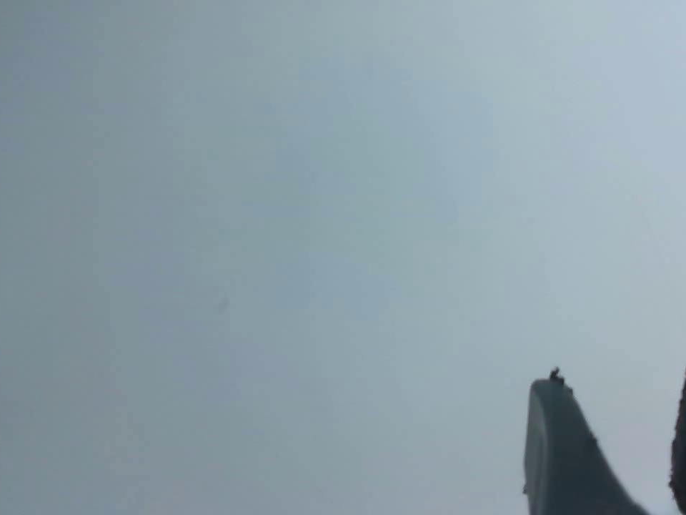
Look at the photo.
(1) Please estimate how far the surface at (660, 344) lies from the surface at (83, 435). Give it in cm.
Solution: The distance is about 62.2 cm.
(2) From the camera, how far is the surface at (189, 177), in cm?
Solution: I'd estimate 69.4 cm.
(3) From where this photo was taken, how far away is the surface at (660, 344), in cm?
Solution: Roughly 65.9 cm from the viewpoint.
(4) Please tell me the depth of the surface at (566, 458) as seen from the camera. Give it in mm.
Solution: 86 mm.
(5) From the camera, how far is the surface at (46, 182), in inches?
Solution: Around 27.7 in.
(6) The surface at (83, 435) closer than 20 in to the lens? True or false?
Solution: False
